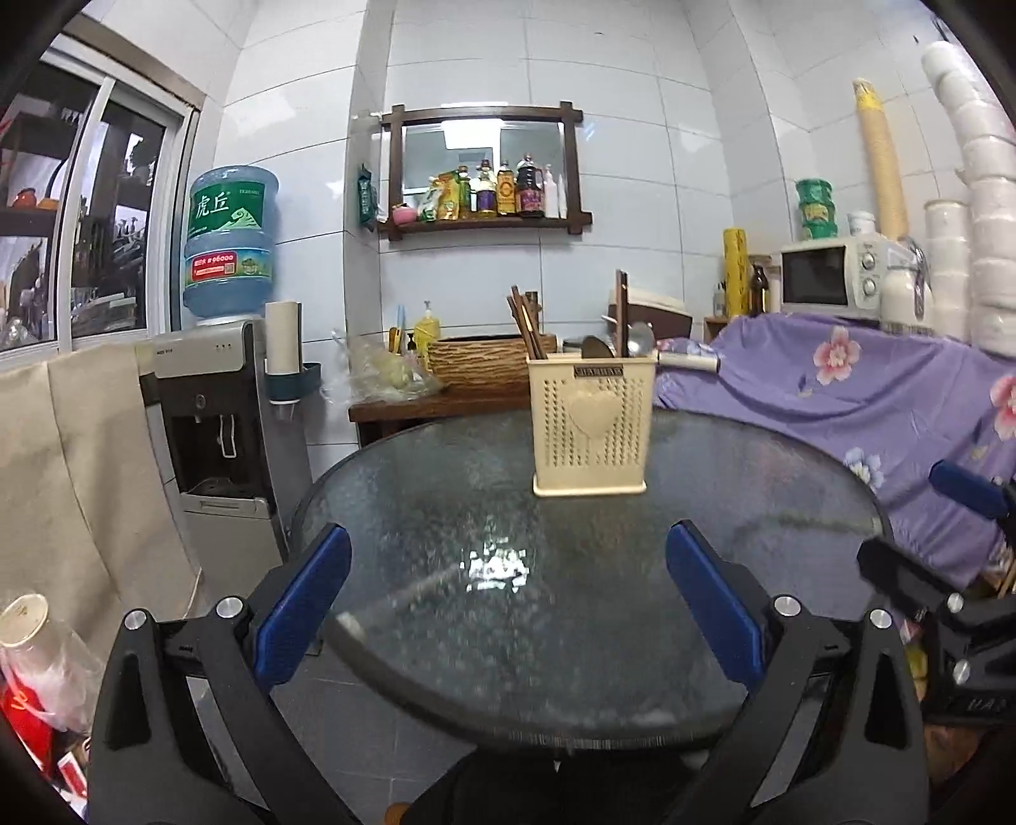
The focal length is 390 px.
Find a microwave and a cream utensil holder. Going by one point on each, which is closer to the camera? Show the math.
Microwave: pixel (830, 276), depth: about 81.7 cm
Cream utensil holder: pixel (590, 405), depth: about 40.8 cm
Depths: 40.8 < 81.7
Answer: cream utensil holder
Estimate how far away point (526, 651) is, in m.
0.217
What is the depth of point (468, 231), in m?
1.310
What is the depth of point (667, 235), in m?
1.367
